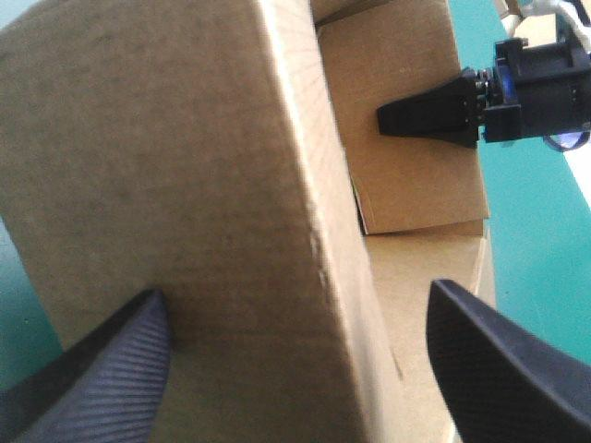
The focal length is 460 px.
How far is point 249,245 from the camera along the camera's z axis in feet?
0.33

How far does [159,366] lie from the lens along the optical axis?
110mm

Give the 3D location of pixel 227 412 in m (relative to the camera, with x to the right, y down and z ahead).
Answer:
(-0.017, 0.057, 0.123)

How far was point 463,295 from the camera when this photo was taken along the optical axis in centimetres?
10.5

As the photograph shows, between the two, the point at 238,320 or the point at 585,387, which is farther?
the point at 238,320

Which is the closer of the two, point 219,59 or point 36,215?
point 219,59

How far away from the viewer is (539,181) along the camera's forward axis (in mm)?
719

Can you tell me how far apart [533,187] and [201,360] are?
72.2 cm

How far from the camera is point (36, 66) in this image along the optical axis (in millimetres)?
108

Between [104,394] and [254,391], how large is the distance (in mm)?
43

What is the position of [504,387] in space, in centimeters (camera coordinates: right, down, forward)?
(3.7, 3.3, 8.1)

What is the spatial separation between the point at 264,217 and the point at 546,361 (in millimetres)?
57

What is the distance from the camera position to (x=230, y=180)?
0.10m

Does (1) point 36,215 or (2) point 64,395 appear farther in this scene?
(1) point 36,215

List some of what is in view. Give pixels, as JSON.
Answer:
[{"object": "black wedge", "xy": [421, 116]}]

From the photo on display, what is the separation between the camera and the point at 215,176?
98 millimetres

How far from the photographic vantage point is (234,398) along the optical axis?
12.0cm
